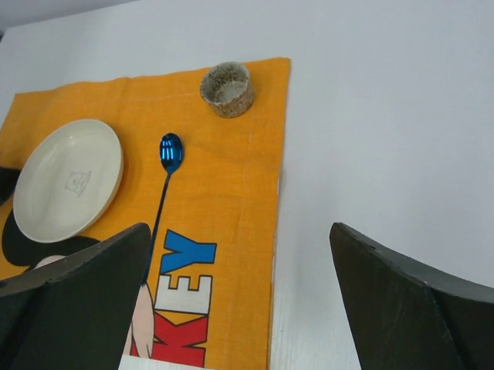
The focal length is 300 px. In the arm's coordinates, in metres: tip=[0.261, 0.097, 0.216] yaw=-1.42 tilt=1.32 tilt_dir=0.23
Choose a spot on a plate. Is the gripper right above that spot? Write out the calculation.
Plate: at (71, 175)
Where the gripper would land: (300, 282)
Gap right in the picture ≈ -0.345 m
Gap up in the picture ≈ 0.176 m
Picture right, in the arm's axes = (cos(yaw), sin(yaw)) = (cos(-1.42), sin(-1.42)) = (0.150, -0.989)
Picture up, in the arm's axes = (-sin(yaw), cos(yaw)) = (0.989, 0.150)
Move = gap right × picture right + gap up × picture up = -0.345 × (0.150, -0.989) + 0.176 × (0.989, 0.150) = (0.122, 0.368) m
Goal = tip + move = (0.261, 0.097) + (0.122, 0.368) = (0.383, 0.465) m
Distance to move = √(0.122² + 0.368²) = 0.388 m
Lined up (within 0.02 m)? 0.388 ≥ 0.02, so no
